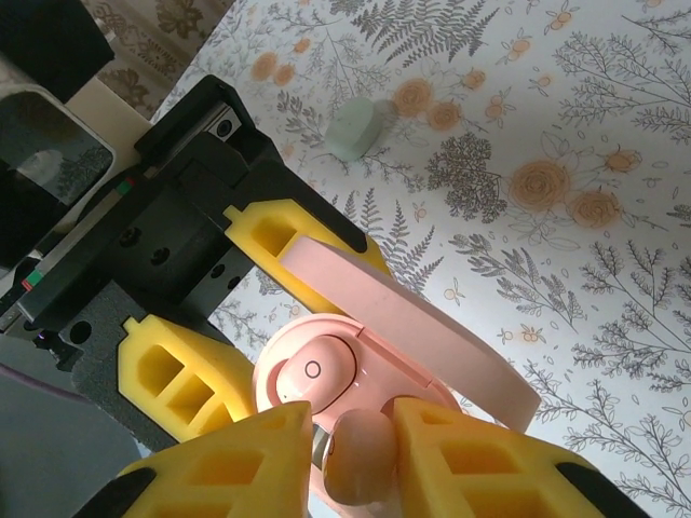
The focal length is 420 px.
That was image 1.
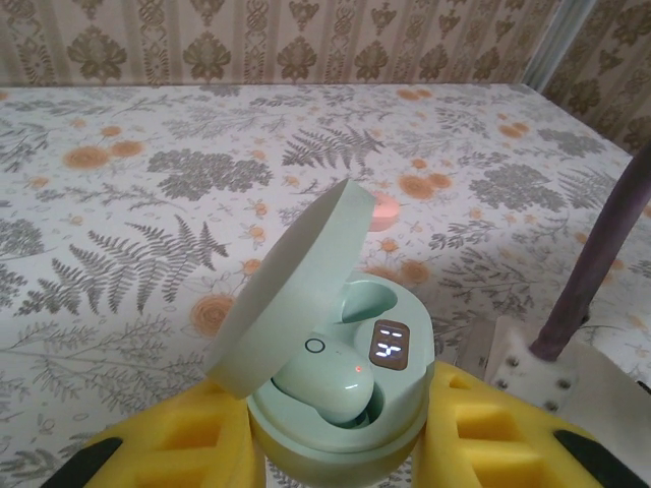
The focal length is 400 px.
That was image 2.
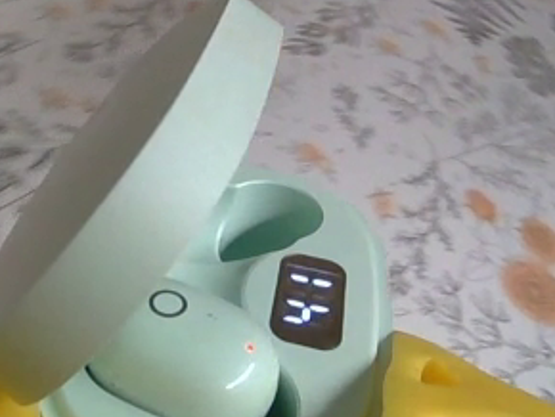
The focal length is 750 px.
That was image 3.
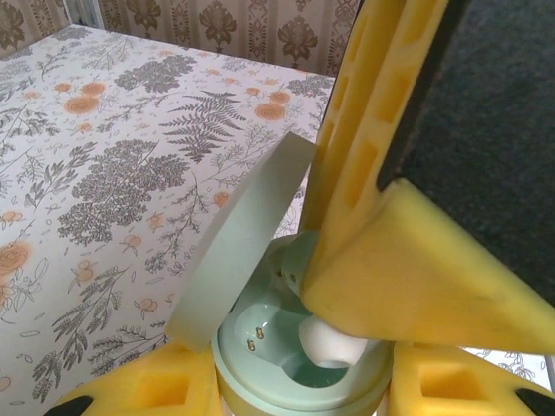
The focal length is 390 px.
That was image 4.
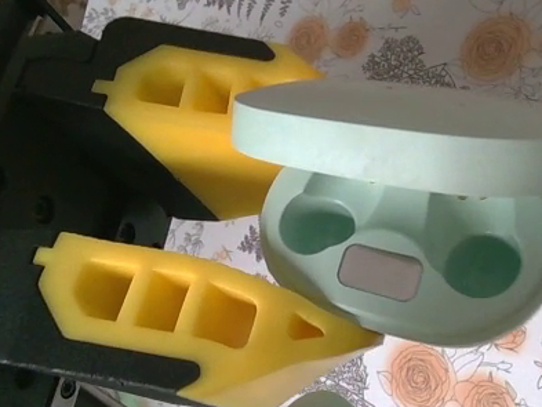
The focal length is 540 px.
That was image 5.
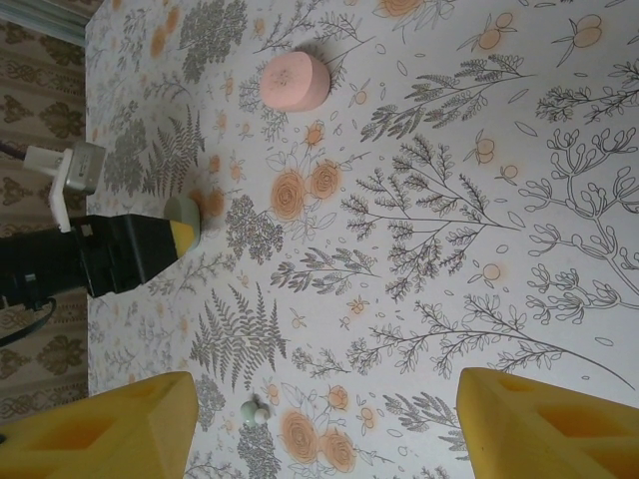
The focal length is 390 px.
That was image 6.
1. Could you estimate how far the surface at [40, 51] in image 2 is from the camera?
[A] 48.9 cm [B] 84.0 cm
A
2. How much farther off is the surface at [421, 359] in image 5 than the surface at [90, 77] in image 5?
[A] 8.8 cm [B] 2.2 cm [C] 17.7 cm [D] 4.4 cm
C
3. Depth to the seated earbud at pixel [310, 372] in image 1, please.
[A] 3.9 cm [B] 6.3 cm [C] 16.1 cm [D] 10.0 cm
D
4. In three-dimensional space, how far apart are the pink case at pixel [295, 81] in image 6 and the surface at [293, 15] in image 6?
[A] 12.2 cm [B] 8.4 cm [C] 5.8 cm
B
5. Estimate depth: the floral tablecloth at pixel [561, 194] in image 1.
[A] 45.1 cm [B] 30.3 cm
B
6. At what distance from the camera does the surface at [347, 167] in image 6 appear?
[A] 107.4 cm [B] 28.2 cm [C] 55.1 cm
B
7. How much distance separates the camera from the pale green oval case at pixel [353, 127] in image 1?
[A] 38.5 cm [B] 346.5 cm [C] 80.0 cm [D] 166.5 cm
A
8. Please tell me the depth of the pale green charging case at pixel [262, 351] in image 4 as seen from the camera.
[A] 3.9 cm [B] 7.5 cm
B
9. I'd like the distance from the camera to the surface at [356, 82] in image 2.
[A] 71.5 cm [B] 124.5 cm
A
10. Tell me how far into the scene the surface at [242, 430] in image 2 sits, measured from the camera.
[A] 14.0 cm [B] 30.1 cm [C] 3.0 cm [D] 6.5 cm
D
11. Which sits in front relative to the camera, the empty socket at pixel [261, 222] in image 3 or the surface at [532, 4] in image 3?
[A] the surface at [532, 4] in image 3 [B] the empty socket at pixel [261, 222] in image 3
B
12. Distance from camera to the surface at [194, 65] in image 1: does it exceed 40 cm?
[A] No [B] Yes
B
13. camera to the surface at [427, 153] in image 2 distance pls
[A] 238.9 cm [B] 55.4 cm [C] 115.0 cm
B
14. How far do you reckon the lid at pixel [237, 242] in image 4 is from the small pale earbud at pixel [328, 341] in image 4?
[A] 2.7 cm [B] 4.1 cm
A
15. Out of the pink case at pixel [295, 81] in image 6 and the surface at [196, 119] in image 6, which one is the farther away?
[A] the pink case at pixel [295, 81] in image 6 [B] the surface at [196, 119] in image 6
B
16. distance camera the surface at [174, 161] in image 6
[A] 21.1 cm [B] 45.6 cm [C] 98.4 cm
B
